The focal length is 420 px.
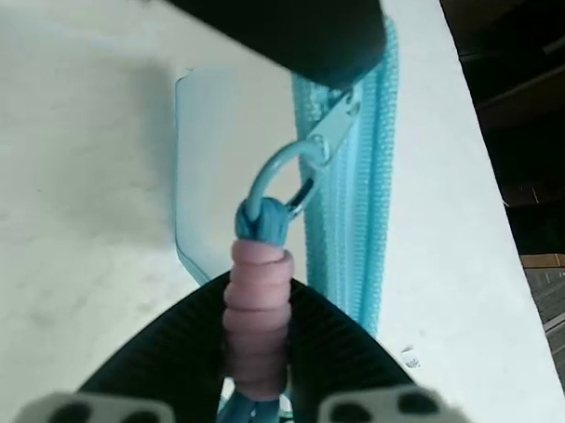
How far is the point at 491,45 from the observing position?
1.295 m

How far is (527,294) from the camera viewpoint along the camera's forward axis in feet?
1.334

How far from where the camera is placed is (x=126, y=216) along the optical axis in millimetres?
286

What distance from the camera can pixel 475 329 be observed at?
0.377m

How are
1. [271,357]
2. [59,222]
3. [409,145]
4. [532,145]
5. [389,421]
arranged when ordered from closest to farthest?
[389,421], [271,357], [59,222], [409,145], [532,145]

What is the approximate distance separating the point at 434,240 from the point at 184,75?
0.820ft

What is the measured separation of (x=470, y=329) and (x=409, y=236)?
4.05 inches

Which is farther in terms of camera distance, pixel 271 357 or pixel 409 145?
pixel 409 145

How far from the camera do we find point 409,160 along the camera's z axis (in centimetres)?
37.5

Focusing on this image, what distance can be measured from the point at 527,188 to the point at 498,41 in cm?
57.5

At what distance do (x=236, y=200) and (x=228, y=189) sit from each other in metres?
0.010

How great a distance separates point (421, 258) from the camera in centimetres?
36.5

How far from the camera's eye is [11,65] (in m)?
0.271

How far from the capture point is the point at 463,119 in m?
0.404

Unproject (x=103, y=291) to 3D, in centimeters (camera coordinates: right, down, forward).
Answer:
(-11.6, 5.2, 27.5)

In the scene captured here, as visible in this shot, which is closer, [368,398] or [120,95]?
[368,398]

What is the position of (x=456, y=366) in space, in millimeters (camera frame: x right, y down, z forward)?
(152, 136, 364)

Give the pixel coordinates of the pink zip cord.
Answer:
[258,318]
